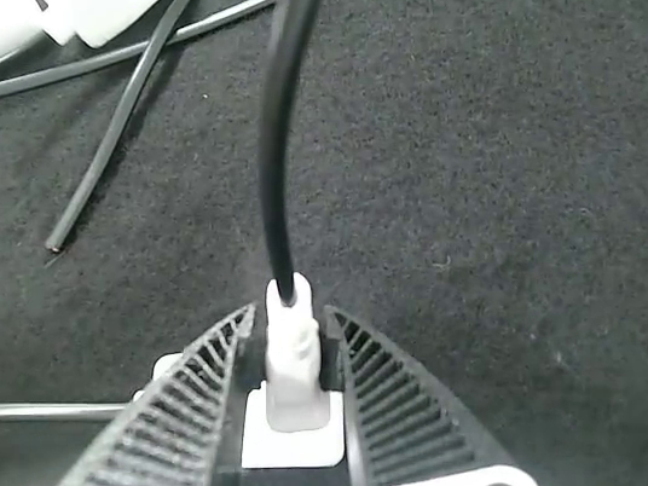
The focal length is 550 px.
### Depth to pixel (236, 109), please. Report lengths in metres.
About 0.185 m from the camera.

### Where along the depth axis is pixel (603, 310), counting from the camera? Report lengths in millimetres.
About 144 mm.

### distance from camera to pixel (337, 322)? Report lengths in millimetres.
It's 127 mm away.

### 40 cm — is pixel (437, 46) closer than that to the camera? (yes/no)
yes

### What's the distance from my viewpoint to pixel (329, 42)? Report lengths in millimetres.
Looks like 189 mm.

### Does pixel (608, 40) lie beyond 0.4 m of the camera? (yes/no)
no

